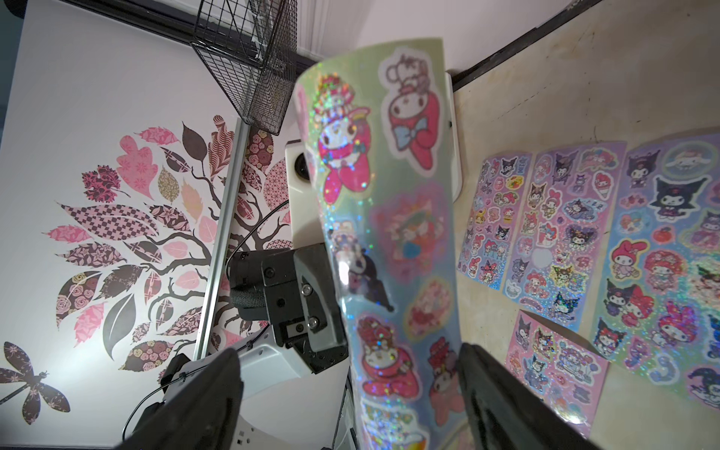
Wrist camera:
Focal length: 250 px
[request] How far forward along the approach axis does the sticker sheet at pixel 576,174 sit relative to the gripper's fingertips? Report lengths in mm. Roughly is fine.
[reply] 188 mm
[request] Please give the horizontal and the vertical move that line up the jaws with the sticker sheet at pixel 576,174. Report lengths in mm. Roughly is fine.
[reply] 229 mm right, 9 mm up
